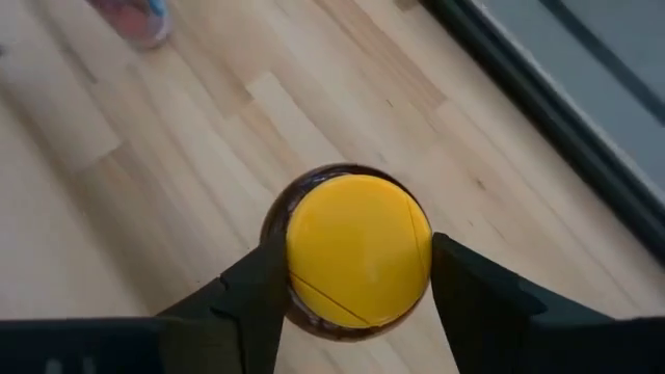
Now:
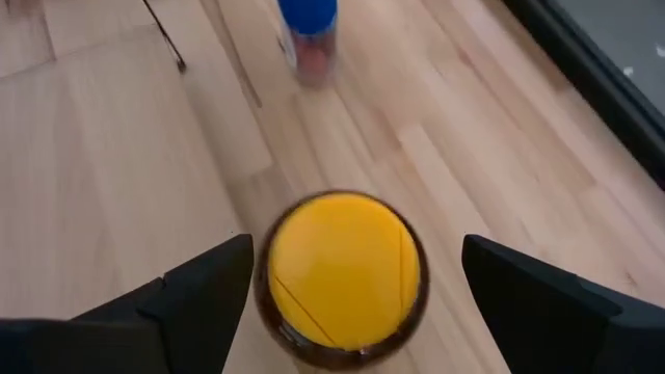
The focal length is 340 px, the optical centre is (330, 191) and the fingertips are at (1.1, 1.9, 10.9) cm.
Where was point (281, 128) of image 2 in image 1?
[123, 102]
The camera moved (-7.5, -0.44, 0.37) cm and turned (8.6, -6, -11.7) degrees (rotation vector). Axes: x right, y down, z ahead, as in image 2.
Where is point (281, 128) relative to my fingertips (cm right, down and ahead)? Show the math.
Match in image 1: (123, 102)
Lens distortion: small
With the camera's turn undone = (123, 102) rotated by (-8.6, 6, 11.7) degrees = (190, 125)
Disparity in x = 190 - 281 = -91 px
Pixels from centre = 190 - 330 = -140 px
Depth = (focal length * move right - pixels from centre * move ahead) / disparity = (340 * (-7.5) - (-140) * 0.37) / (-91) = (-2550 - (-51.8)) / (-91) = -2498.2 / (-91) = 27.5 cm
Right of the camera = (x - centre x) * depth / focal length = (281 - 330) * 27.5 / 340 = -4.0 cm
Down from the camera = (y - centre y) * depth / focal length = (128 - 191) * 27.5 / 340 = -5.1 cm
From the fingertips = (right, down, depth) - fingertips = (-4.0, -5.1, 27.5) - (1.1, 1.9, 10.9) = (-5.1, -7.0, 16.6) cm
Between the fingers? no
